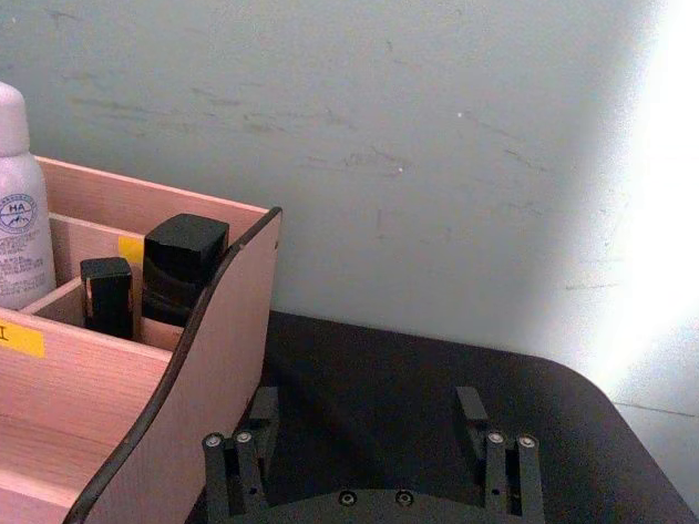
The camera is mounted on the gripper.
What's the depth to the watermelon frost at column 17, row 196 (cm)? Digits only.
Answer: 19.0
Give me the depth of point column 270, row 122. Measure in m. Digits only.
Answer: 0.352
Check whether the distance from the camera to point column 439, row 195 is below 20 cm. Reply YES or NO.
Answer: NO
